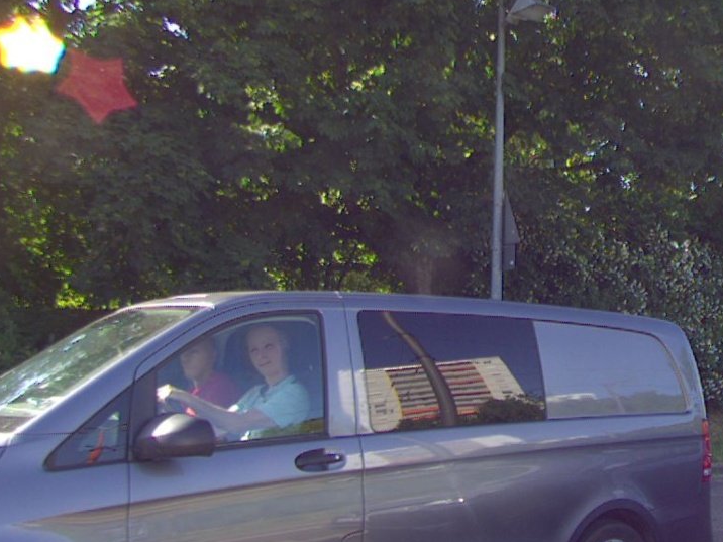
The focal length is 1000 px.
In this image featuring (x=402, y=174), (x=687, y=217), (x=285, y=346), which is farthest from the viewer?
(x=687, y=217)

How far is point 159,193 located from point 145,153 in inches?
19.7

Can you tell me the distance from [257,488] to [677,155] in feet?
39.3

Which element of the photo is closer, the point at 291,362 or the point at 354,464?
the point at 354,464

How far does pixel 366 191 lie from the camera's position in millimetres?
14428

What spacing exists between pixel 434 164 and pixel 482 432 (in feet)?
36.1

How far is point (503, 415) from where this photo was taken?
5.05 m

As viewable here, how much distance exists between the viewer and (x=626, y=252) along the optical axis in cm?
2042

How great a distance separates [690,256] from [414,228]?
968 cm

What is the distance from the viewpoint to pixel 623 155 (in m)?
14.6

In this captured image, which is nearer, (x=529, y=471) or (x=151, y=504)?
(x=151, y=504)

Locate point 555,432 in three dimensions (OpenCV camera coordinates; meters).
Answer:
(1.03, 0.82, 5.17)

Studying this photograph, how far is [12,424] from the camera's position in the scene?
4073 mm

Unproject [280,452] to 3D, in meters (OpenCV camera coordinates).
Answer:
(-0.34, 0.76, 4.40)

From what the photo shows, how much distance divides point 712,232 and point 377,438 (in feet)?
72.2

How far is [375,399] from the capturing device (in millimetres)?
4711

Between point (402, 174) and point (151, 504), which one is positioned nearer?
point (151, 504)

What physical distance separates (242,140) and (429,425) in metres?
9.30

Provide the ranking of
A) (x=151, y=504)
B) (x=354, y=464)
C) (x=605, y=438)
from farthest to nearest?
(x=605, y=438) → (x=354, y=464) → (x=151, y=504)

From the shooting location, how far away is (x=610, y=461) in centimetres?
539

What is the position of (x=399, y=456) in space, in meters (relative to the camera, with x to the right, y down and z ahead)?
(0.18, 0.84, 4.67)

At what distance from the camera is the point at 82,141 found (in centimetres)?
1251

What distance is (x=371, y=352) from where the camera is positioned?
4.82 meters
